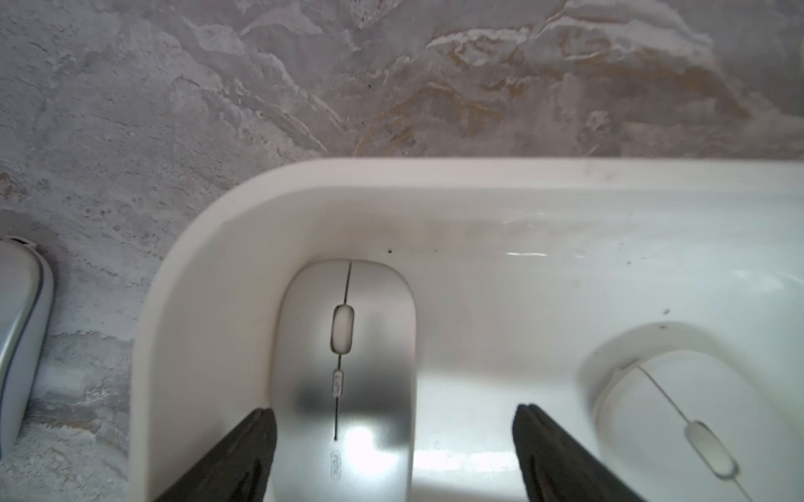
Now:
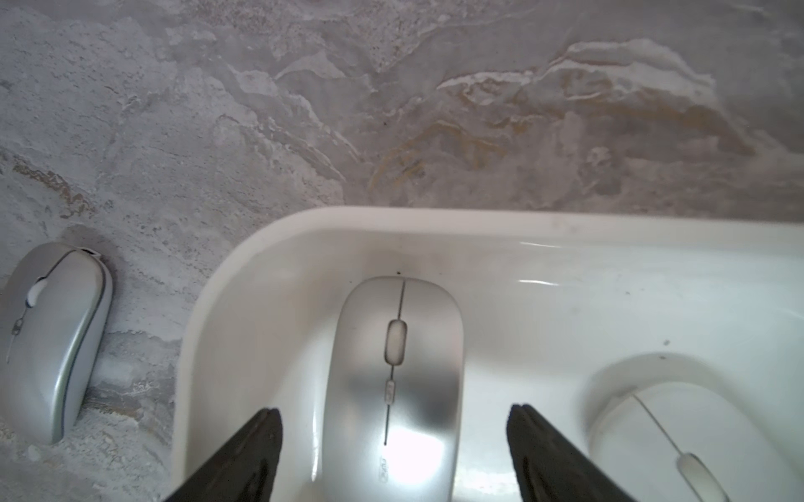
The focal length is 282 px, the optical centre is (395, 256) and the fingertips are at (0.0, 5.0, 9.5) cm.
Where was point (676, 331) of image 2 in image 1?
[676, 300]
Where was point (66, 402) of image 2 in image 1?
[3, 418]
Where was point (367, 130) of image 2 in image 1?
[349, 93]
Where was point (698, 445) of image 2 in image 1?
[705, 413]
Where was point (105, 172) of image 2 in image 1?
[36, 147]
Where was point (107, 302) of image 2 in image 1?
[48, 299]
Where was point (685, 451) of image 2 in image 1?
[693, 419]
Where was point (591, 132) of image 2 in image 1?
[590, 95]
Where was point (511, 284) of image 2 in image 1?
[501, 257]
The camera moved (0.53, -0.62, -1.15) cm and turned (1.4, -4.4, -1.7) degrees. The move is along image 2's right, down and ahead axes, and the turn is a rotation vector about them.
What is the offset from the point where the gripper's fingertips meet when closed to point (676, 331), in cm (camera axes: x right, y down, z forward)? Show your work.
Same point in image 1: (676, 300)
Lens distortion: small
With the camera's turn undone = (676, 300) rotated by (-1.4, 4.4, 1.7) degrees = (723, 321)
Parallax in x = 723 − 676 = 47 px
Pixels from centre = 723 − 395 = 328 px
Depth = (focal length × move right − pixels from centre × move ahead) / parallax = (282 × 0.53 − 328 × (-1.15)) / 47 = (149.46 − (-377.2)) / 47 = 526.66 / 47 = 11.2 cm
Right of the camera ≈ 11.3 cm
Down from the camera ≈ 2.8 cm
From the fingertips = (right, down, depth) − fingertips = (11.3, 2.8, 11.2) − (0.0, 5.0, 9.5) = (11.3, -2.2, 1.7) cm
Between the fingers? no
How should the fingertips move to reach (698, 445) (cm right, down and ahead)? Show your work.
Same point in image 1: (705, 413)
Lens distortion: small
With the camera's turn undone = (705, 413) rotated by (-1.4, 4.4, 1.7) degrees = (757, 448)
Parallax in x = 757 − 698 = 59 px
Pixels from centre = 757 − 395 = 362 px
Depth = (focal length × move right − pixels from centre × move ahead) / parallax = (282 × 0.53 − 362 × (-1.15)) / 59 = (149.46 − (-416.3)) / 59 = 565.76 / 59 = 9.6 cm
Right of the camera ≈ 10.4 cm
Down from the camera ≈ 6.0 cm
From the fingertips = (right, down, depth) − fingertips = (10.4, 6.0, 9.6) − (0.0, 5.0, 9.5) = (10.4, 1.0, 0.1) cm
Between the fingers? no
